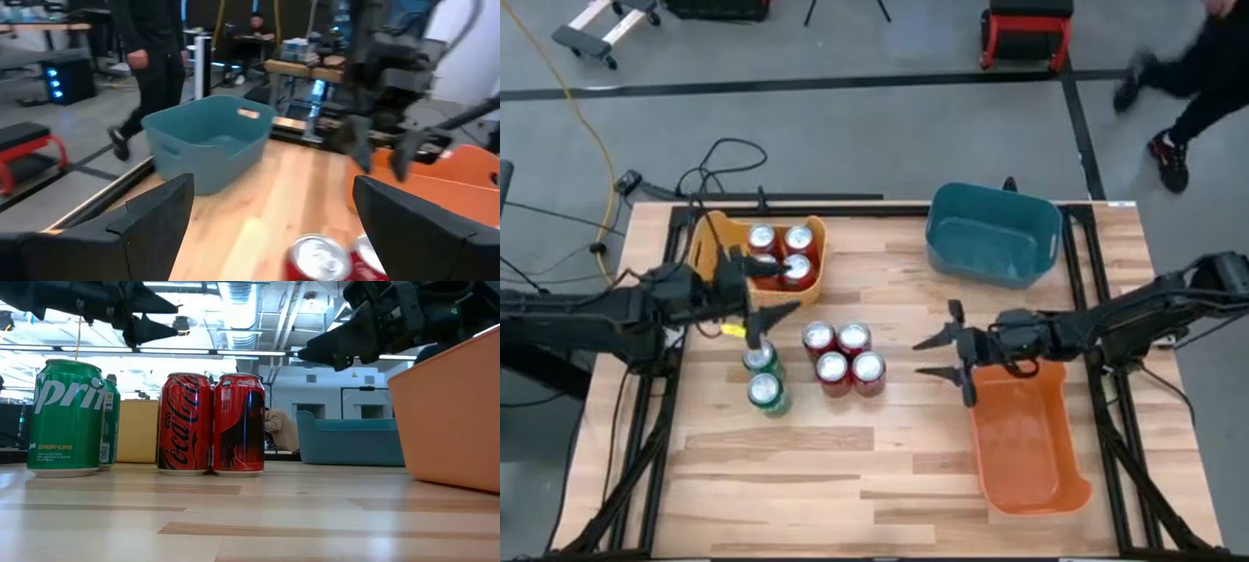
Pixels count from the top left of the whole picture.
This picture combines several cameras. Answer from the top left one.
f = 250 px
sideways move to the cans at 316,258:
5.2 cm right
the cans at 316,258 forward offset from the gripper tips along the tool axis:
9.6 cm
